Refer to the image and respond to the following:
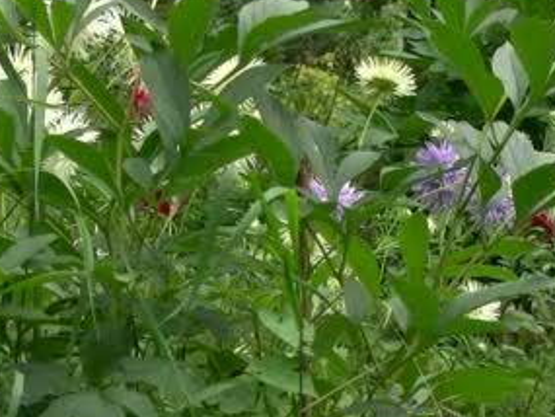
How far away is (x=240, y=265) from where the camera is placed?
1.76 m

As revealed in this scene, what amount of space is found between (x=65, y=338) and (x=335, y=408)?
33 cm

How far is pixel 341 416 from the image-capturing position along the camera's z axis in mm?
1832

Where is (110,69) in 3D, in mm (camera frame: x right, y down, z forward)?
(-221, -184, 2179)

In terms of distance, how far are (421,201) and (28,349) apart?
85 cm

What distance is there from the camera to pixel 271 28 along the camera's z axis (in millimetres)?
1647

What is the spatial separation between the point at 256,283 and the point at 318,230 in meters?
0.13

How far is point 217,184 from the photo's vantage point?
201 cm

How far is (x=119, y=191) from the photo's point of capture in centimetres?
163

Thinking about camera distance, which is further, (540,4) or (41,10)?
(540,4)

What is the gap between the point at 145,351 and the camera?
69.9 inches

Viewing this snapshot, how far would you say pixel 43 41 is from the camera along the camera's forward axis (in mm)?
1786

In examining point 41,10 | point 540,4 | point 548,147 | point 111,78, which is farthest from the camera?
point 540,4

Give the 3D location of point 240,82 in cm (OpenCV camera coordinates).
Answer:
(-4, -13, 172)

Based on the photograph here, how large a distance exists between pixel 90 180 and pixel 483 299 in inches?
16.3

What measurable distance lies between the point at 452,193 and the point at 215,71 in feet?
1.87

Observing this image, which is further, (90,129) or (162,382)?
(90,129)

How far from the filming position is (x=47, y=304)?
1835 mm

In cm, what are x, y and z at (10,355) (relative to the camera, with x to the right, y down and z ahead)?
(-29, 16, 177)

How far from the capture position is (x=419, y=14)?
1868mm

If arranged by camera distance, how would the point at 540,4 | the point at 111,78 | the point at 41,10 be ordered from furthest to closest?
1. the point at 540,4
2. the point at 111,78
3. the point at 41,10

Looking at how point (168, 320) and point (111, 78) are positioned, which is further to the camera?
point (111, 78)

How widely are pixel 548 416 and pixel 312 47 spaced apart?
5961mm
